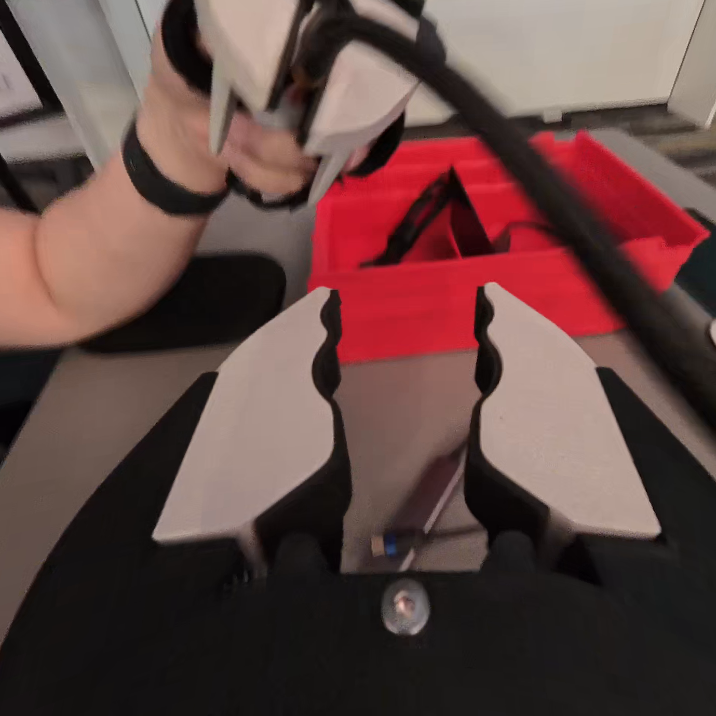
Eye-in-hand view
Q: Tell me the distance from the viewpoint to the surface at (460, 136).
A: 258.9 cm.
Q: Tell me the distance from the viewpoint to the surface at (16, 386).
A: 55.0 cm.
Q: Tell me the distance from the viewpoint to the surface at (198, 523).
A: 7.0 cm.
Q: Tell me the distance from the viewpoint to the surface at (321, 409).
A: 8.6 cm.
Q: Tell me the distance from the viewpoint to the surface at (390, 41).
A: 6.9 cm.
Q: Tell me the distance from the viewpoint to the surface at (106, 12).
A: 189.4 cm.
